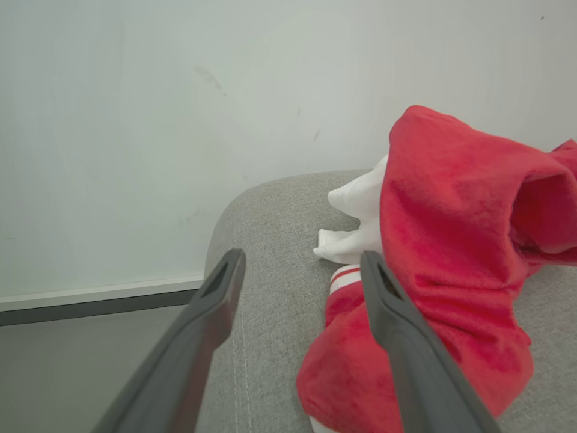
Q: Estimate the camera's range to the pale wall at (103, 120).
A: The depth at the pale wall at (103, 120) is 0.434 metres.
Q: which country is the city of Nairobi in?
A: Nairobi is in Kenya.
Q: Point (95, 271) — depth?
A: Point (95, 271) is at a depth of 0.556 metres.
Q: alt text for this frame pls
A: Wrist camera view of gripper fingers in front of a crumpled red and white fabric item on a grey padded surface.
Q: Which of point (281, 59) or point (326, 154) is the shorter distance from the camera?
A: Measured from the camera, the closer of point (281, 59) and point (326, 154) is point (281, 59).
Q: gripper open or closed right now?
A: Open
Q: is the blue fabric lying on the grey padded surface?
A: The fabric there is red and white, not blue.
